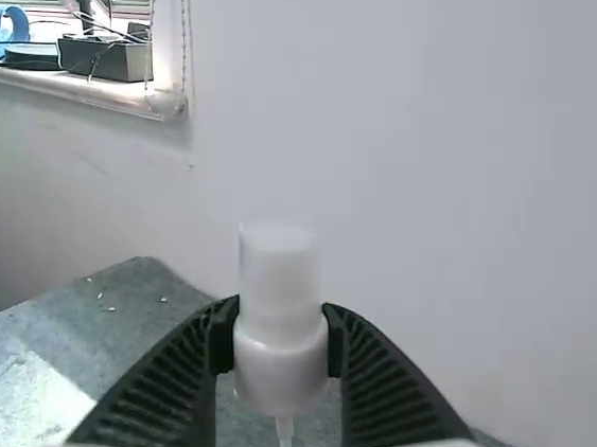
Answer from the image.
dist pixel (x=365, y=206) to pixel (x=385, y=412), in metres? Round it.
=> roughly 0.44 m
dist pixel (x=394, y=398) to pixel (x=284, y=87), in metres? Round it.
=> roughly 0.49 m
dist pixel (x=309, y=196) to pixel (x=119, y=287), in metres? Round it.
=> roughly 0.36 m
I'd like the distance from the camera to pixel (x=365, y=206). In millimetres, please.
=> About 520 mm.
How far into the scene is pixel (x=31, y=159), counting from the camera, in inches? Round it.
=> Depth: 38 in.
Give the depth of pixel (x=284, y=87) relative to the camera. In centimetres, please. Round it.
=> Roughly 54 cm.
